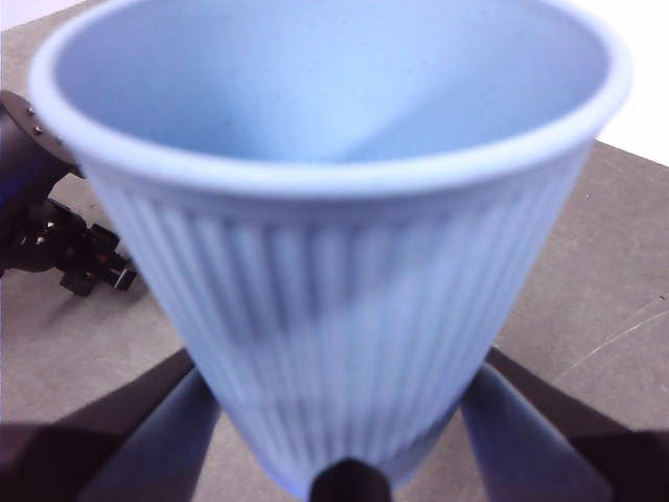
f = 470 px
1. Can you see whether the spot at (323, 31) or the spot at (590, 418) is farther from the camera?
The spot at (323, 31)
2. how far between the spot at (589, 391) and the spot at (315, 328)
Roughly 48.2 centimeters
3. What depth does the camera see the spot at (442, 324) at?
Roughly 6.5 centimeters
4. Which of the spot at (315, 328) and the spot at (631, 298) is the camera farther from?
The spot at (631, 298)
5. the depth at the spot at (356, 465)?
Roughly 8.6 centimeters
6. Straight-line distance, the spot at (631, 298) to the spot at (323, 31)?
Roughly 56.3 centimeters
